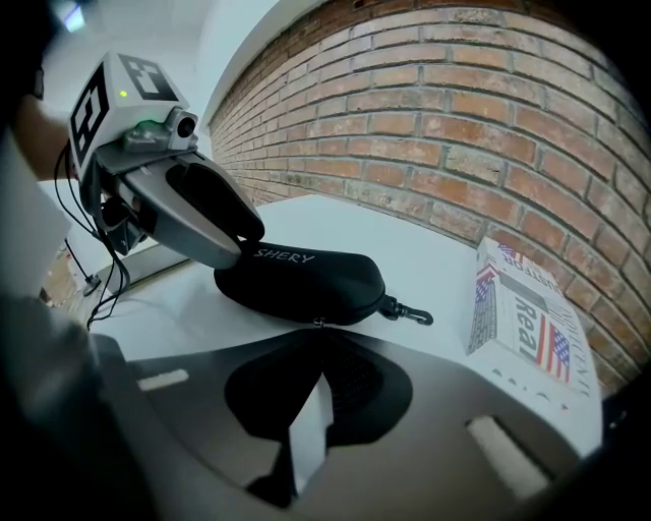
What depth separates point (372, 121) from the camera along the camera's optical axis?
0.955 ft

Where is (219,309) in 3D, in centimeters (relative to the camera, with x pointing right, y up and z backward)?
(-10.8, -5.5, -13.3)

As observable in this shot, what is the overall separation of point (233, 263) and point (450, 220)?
0.375 m

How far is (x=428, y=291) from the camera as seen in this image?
0.529 ft

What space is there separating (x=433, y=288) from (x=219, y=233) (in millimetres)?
224

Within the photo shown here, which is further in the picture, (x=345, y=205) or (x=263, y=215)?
(x=345, y=205)

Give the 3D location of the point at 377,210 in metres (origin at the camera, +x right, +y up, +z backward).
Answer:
(0.138, 0.120, -0.385)

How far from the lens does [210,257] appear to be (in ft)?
0.289

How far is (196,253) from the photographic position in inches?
3.28

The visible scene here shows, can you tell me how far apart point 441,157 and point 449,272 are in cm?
22.8

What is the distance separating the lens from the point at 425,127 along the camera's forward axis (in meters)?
0.224

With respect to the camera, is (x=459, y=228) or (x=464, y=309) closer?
(x=464, y=309)

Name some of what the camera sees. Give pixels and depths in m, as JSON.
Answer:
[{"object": "small black snap clip", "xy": [407, 313], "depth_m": 0.135}]

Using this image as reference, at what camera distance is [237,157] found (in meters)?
0.965

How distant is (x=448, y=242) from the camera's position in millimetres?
261

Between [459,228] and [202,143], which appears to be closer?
[459,228]

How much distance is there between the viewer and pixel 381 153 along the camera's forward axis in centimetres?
31.4

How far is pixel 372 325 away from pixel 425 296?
0.253 ft
